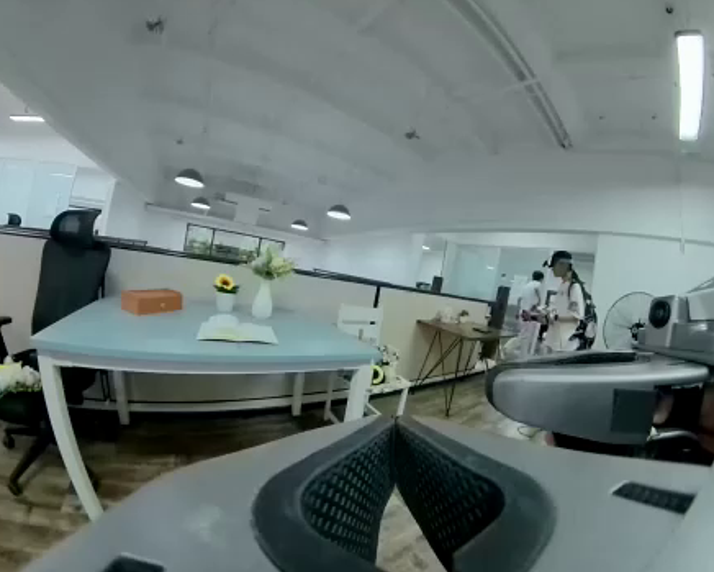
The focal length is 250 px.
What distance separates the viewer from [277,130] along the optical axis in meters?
4.22

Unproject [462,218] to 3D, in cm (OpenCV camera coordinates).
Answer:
(183.7, -120.6, 404.6)

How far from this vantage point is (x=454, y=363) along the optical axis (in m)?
2.63

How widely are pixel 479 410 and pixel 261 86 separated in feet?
16.48

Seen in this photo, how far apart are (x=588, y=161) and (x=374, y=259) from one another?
4.45 m

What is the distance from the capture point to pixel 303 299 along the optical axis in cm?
167.2

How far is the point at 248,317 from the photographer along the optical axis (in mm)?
1206

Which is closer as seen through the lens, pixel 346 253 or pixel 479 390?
pixel 479 390

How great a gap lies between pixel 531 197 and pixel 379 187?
11.643 ft

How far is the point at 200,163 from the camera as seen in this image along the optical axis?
4.84 meters

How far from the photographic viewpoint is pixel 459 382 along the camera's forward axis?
103.10 inches

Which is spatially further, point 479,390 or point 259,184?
point 259,184

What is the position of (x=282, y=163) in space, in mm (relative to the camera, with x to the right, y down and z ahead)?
(-1769, -2846, 5430)

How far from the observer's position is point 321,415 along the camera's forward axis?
1683 mm

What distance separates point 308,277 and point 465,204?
137.92 inches

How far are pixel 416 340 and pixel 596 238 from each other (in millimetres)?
2863

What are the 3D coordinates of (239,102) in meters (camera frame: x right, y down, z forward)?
(-2.005, -3.027, 3.474)

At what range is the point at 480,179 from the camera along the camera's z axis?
3751 mm

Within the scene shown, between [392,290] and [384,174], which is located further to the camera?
[384,174]

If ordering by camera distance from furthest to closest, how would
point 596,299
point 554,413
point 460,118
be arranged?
point 460,118 → point 596,299 → point 554,413

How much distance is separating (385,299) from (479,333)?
968 mm

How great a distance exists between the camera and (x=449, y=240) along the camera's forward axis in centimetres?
522.2

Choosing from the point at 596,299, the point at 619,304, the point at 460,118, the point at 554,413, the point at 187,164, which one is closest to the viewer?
the point at 554,413
